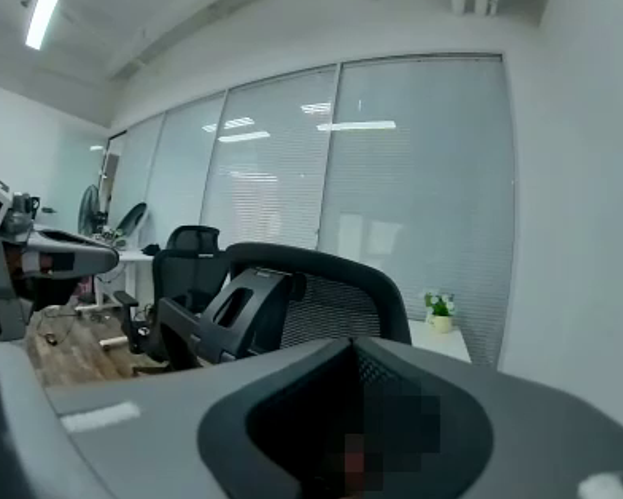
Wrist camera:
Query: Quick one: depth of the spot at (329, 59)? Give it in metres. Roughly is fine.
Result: 1.36 metres, roughly.
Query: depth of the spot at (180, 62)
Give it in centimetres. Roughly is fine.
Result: Its depth is about 227 centimetres.
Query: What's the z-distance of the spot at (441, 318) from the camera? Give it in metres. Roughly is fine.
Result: It's about 0.93 metres away.
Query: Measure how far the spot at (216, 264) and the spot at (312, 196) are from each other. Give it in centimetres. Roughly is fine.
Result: Around 68 centimetres.
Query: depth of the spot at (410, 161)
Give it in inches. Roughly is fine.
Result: Roughly 45 inches from the viewpoint.
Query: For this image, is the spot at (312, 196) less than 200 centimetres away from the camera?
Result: Yes
